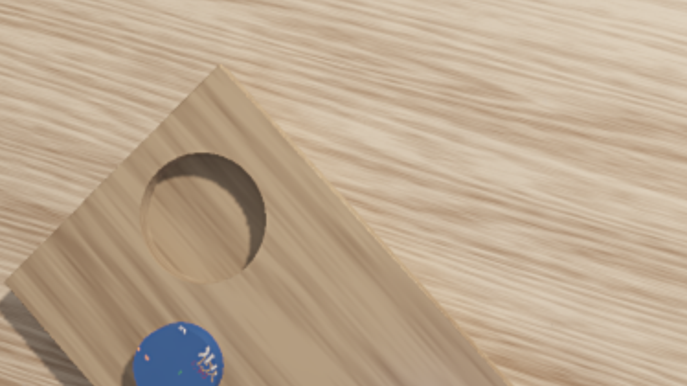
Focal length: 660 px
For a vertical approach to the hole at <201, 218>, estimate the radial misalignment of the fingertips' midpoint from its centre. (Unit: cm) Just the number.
6.8
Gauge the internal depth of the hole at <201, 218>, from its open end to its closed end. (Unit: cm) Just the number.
0.9
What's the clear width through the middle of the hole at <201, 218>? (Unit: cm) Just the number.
4.8
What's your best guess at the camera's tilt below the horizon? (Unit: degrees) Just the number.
85
